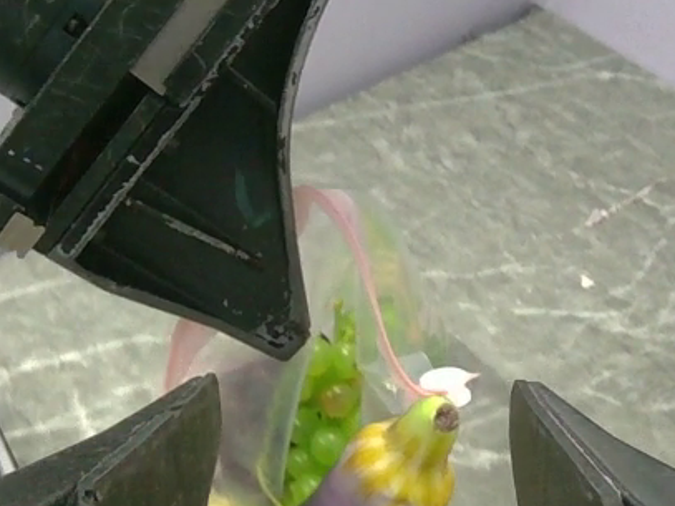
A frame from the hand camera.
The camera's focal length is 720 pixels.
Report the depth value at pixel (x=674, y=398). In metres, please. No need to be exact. Roughly 0.50 metres.
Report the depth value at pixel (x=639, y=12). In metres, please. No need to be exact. Roughly 0.75 metres.
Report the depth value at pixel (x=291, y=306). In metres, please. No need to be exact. Roughly 0.22 metres.
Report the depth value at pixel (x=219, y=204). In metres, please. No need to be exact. Roughly 0.19 metres.
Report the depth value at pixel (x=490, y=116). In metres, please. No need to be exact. Roughly 0.73 metres.
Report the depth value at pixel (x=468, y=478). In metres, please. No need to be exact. Roughly 0.47 metres.
